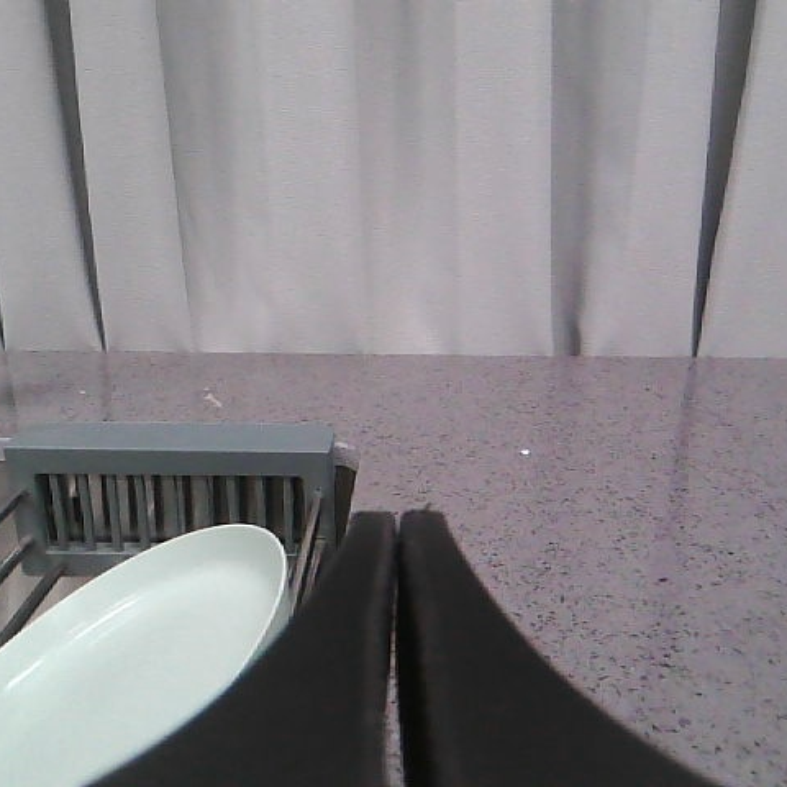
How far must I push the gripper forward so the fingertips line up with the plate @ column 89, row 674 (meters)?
0.188

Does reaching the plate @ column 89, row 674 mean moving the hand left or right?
left

